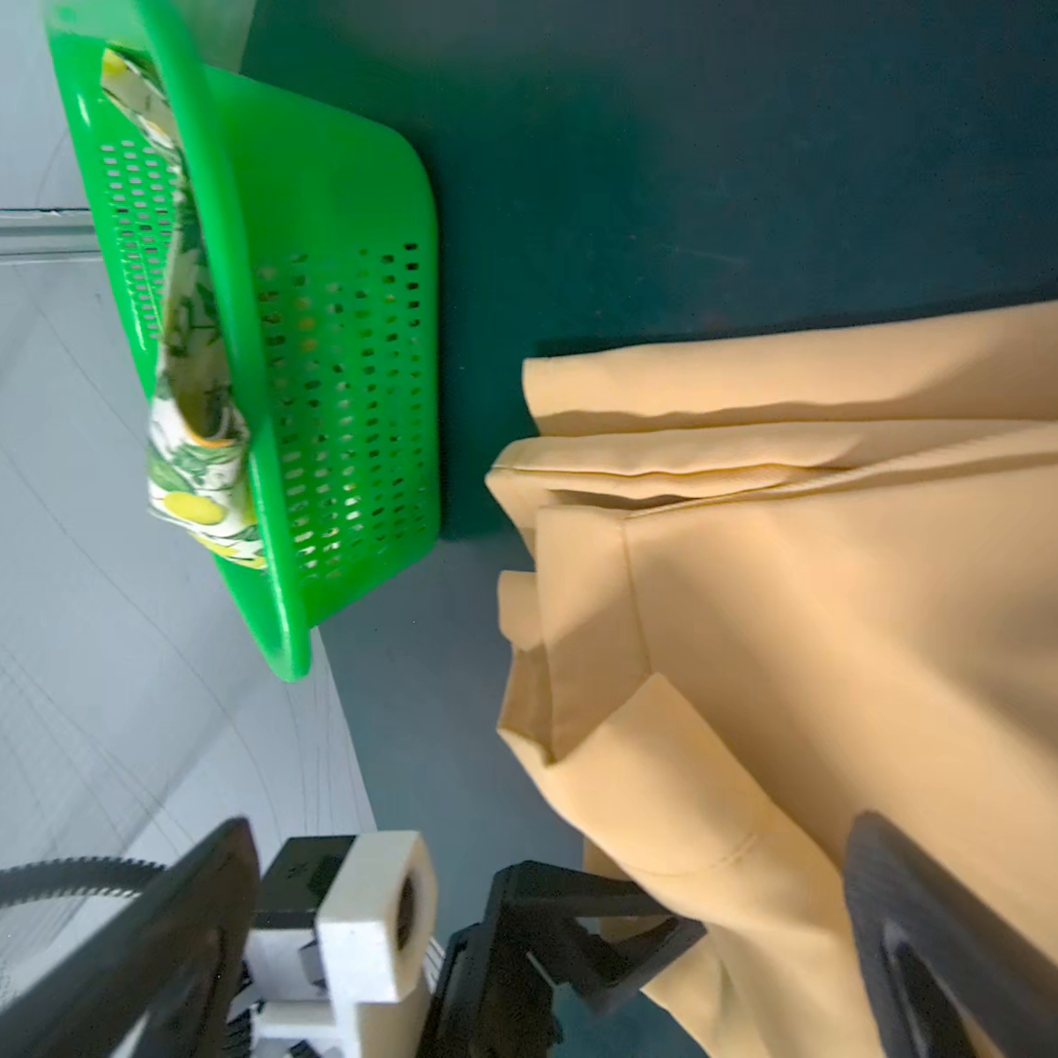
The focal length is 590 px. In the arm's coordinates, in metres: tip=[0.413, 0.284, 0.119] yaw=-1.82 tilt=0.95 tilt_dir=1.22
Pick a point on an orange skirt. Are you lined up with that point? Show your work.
Orange skirt: pixel (962, 642)
Spot straight below the gripper: (835, 651)
Offset right in the picture ≈ 0.022 m
Offset up in the picture ≈ 0.013 m
Picture right, in the arm's axes = (cos(yaw), sin(yaw)) = (cos(-1.82), sin(-1.82)) = (-0.247, -0.969)
Picture up, in the arm's axes = (-sin(yaw), cos(yaw)) = (0.969, -0.247)
Move = offset right × picture right + offset up × picture up = 0.022 × (-0.247, -0.969) + 0.013 × (0.969, -0.247) = (0.007, -0.025) m
Target = tip + move = (0.413, 0.284) + (0.007, -0.025) = (0.420, 0.259) m
Length of the move = √(0.007² + (-0.025)²) = 0.026 m
Lined up (within 0.02 m)? 0.026 ≥ 0.02, so no
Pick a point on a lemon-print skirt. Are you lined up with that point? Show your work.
Lemon-print skirt: pixel (190, 413)
Spot straight below the gripper: (835, 651)
Offset right in the picture ≈ -0.155 m
Offset up in the picture ≈ 0.040 m
Picture right, in the arm's axes = (cos(yaw), sin(yaw)) = (cos(-1.82), sin(-1.82)) = (-0.247, -0.969)
Picture up, in the arm's axes = (-sin(yaw), cos(yaw)) = (0.969, -0.247)
Move = offset right × picture right + offset up × picture up = -0.155 × (-0.247, -0.969) + 0.040 × (0.969, -0.247) = (0.077, 0.140) m
Target = tip + move = (0.413, 0.284) + (0.077, 0.140) = (0.490, 0.424) m
Length of the move = √(0.077² + 0.140²) = 0.160 m
Lined up (within 0.02 m)? 0.160 ≥ 0.02, so no
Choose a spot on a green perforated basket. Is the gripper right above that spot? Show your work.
Green perforated basket: pixel (338, 320)
Spot straight below the gripper: (835, 651)
Offset right in the picture ≈ -0.181 m
Offset up in the picture ≈ 0.060 m
Picture right, in the arm's axes = (cos(yaw), sin(yaw)) = (cos(-1.82), sin(-1.82)) = (-0.247, -0.969)
Picture up, in the arm's axes = (-sin(yaw), cos(yaw)) = (0.969, -0.247)
Move = offset right × picture right + offset up × picture up = -0.181 × (-0.247, -0.969) + 0.060 × (0.969, -0.247) = (0.103, 0.161) m
Target = tip + move = (0.413, 0.284) + (0.103, 0.161) = (0.516, 0.445) m
Length of the move = √(0.103² + 0.161²) = 0.191 m
Lined up (within 0.02 m)? 0.191 ≥ 0.02, so no
